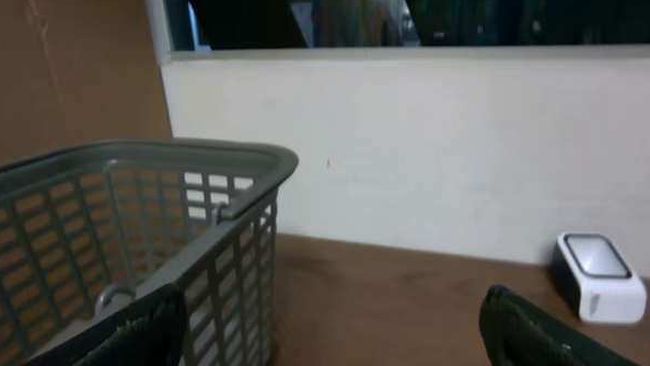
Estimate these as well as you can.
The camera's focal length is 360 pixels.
- Tell me: pixel (116, 125) or pixel (18, 52), which is nearer the camera? Answer in a sentence.
- That would be pixel (18, 52).
- Find the distance between pixel (271, 30) and the camera. Answer in a sentence.
- Pixel (271, 30) sits about 68cm away.
- Camera-to-pixel (177, 306) range? Answer in a sentence.
- The depth is 9cm.
